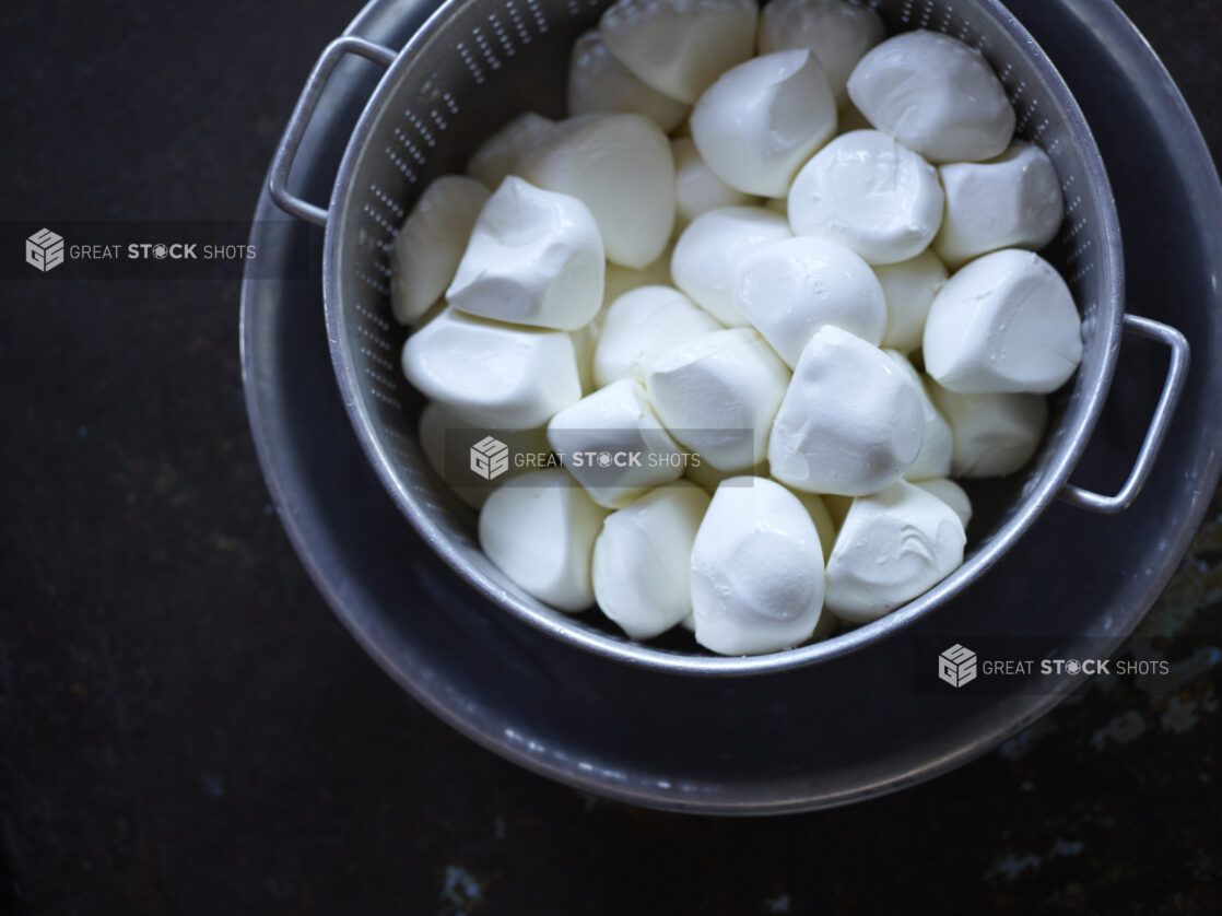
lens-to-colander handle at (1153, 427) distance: 46.1 cm.
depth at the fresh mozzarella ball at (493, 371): 51.0 cm.
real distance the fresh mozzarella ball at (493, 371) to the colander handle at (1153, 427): 22.4 cm.
